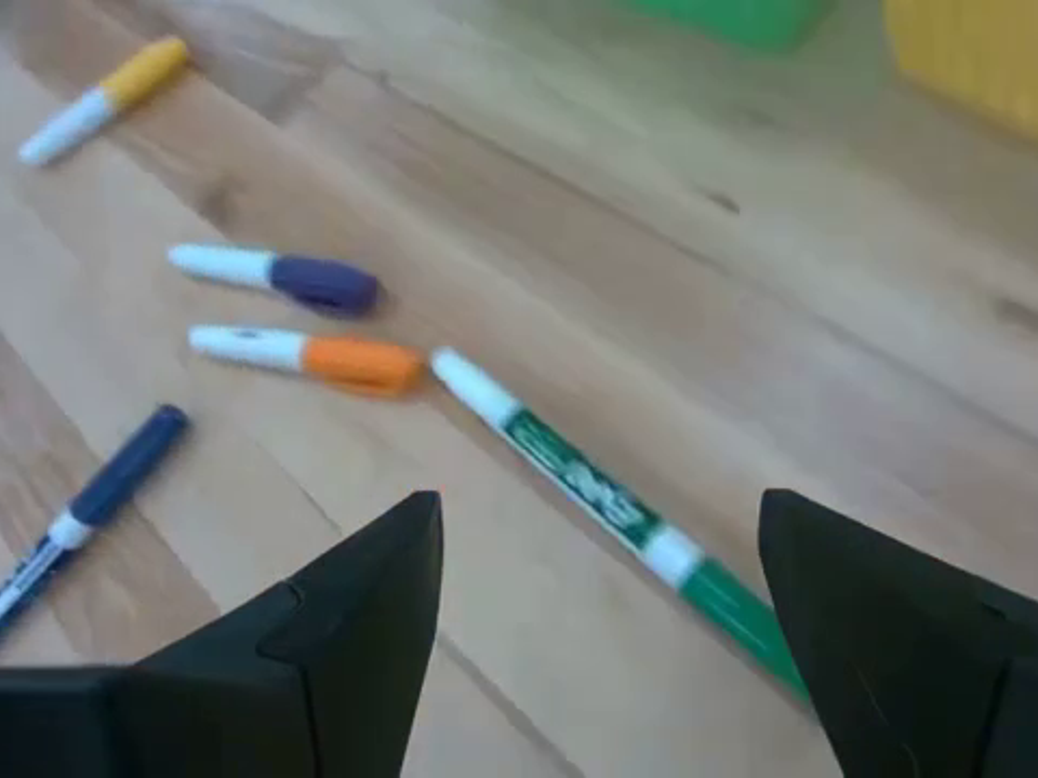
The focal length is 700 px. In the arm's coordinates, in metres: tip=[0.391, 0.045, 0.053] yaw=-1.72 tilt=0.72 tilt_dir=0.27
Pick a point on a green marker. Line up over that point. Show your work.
Green marker: at (610, 508)
Going straight down, the gripper lands at: (664, 538)
Offset right in the picture ≈ -0.012 m
Offset up in the picture ≈ 0.007 m
Picture right, in the arm's axes = (cos(yaw), sin(yaw)) = (cos(-1.72), sin(-1.72)) = (-0.149, -0.989)
Picture up, in the arm's axes = (-sin(yaw), cos(yaw)) = (0.989, -0.149)
Move = offset right × picture right + offset up × picture up = -0.012 × (-0.149, -0.989) + 0.007 × (0.989, -0.149) = (0.009, 0.011) m
Target = tip + move = (0.391, 0.045) + (0.009, 0.011) = (0.400, 0.056) m
Length of the move = √(0.009² + 0.011²) = 0.014 m
Lined up to begin with (within 0.02 m)? 0.014 < 0.02, so yes
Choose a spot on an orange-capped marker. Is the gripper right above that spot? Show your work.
Orange-capped marker: at (308, 355)
Going straight down, the gripper lands at: (664, 538)
Offset right in the picture ≈ -0.104 m
Offset up in the picture ≈ 0.056 m
Picture right, in the arm's axes = (cos(yaw), sin(yaw)) = (cos(-1.72), sin(-1.72)) = (-0.149, -0.989)
Picture up, in the arm's axes = (-sin(yaw), cos(yaw)) = (0.989, -0.149)
Move = offset right × picture right + offset up × picture up = -0.104 × (-0.149, -0.989) + 0.056 × (0.989, -0.149) = (0.071, 0.095) m
Target = tip + move = (0.391, 0.045) + (0.071, 0.095) = (0.462, 0.140) m
Length of the move = √(0.071² + 0.095²) = 0.119 m
Lined up (within 0.02 m)? 0.119 ≥ 0.02, so no
